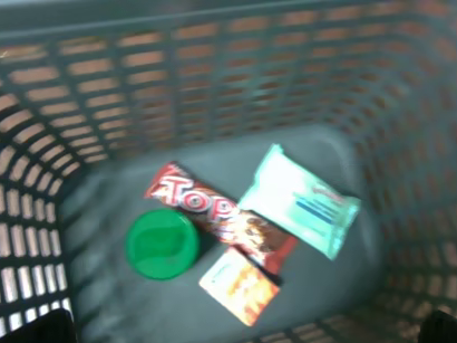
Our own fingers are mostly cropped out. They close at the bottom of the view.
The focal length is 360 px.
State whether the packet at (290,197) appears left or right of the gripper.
right

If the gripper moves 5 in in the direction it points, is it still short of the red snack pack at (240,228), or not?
Yes

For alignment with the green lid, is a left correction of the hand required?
Yes

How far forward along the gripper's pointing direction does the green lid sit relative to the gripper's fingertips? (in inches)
8.3

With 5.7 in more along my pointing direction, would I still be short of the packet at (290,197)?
Yes

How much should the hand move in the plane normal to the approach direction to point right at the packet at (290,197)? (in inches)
right 2.1, down 4.4

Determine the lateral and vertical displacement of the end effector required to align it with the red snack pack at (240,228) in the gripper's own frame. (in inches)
left 0.2, down 5.4

